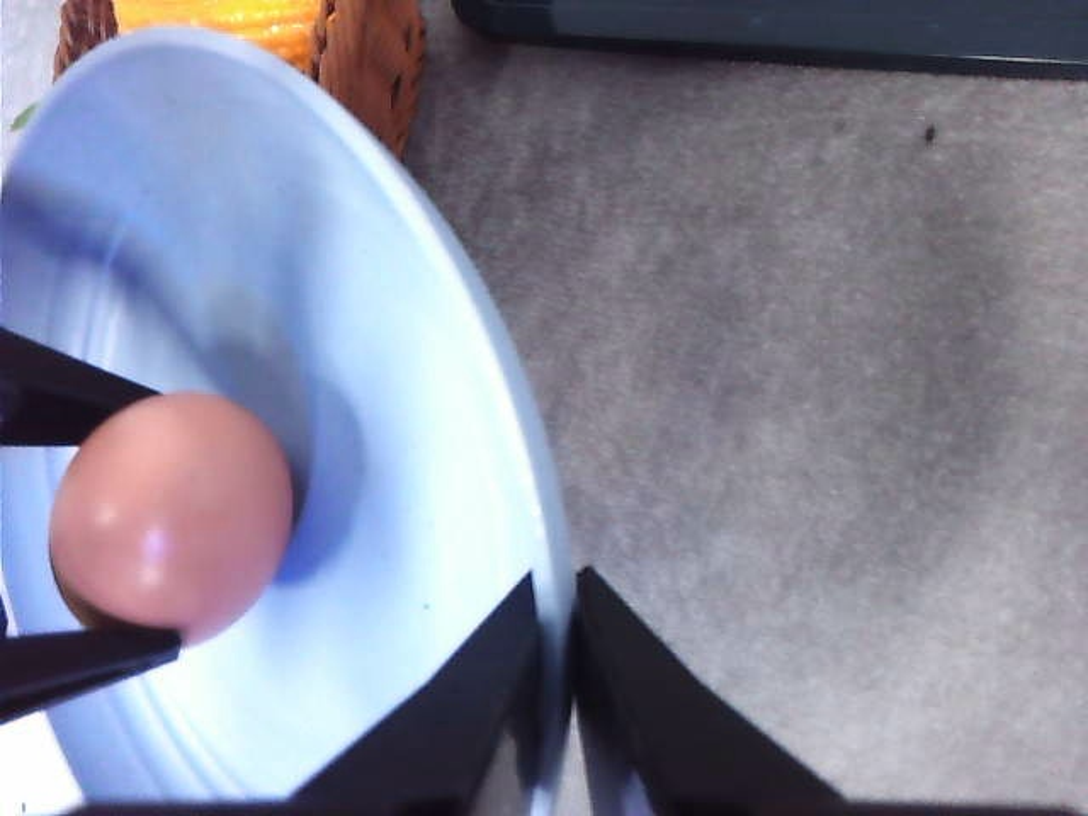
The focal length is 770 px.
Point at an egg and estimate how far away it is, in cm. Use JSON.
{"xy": [172, 505], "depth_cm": 15.0}
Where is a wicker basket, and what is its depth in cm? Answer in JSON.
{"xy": [368, 41], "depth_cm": 25.7}
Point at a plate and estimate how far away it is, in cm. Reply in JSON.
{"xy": [213, 233], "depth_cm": 17.0}
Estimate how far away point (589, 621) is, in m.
0.10
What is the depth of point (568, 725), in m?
0.10
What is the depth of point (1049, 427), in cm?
17.9
